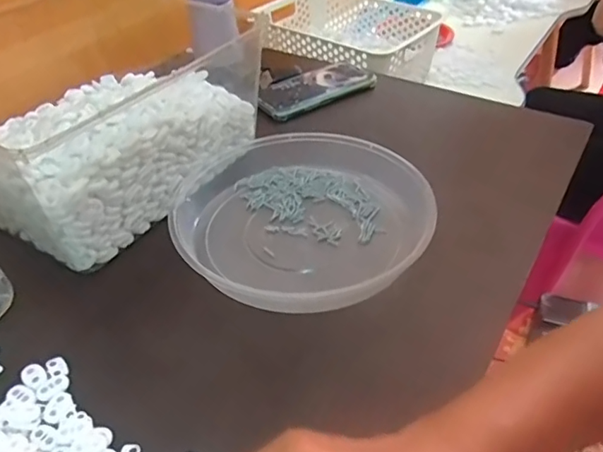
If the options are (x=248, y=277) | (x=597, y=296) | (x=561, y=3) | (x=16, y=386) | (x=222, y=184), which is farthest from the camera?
(x=561, y=3)

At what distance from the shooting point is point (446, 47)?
1.079 m

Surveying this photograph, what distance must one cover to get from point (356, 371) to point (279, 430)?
7.1 centimetres

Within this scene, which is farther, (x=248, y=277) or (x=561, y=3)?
(x=561, y=3)

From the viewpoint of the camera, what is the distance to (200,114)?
19.82 inches

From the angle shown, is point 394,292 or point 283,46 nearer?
point 394,292

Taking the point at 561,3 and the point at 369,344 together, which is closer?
the point at 369,344

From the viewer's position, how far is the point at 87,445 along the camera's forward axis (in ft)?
1.097

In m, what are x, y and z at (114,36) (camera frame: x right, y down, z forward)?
(-0.285, -0.288, 0.793)

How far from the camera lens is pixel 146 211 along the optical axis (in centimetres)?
49.4

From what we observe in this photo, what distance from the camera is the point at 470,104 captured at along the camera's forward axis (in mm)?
691

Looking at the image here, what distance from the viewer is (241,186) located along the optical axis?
1.819ft

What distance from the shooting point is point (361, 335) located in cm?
40.0

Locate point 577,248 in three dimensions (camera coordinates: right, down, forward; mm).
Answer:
(524, 42, 992)

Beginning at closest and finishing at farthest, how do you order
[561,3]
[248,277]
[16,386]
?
[16,386] → [248,277] → [561,3]

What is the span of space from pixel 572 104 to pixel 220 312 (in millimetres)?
1046

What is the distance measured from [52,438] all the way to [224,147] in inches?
13.03

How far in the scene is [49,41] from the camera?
2.353 ft

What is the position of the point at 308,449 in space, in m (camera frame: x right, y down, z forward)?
(0.003, 0.100, 0.232)

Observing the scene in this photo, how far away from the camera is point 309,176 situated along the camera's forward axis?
0.560 m

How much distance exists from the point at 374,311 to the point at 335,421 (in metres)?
0.093

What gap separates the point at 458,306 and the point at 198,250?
22.9 cm
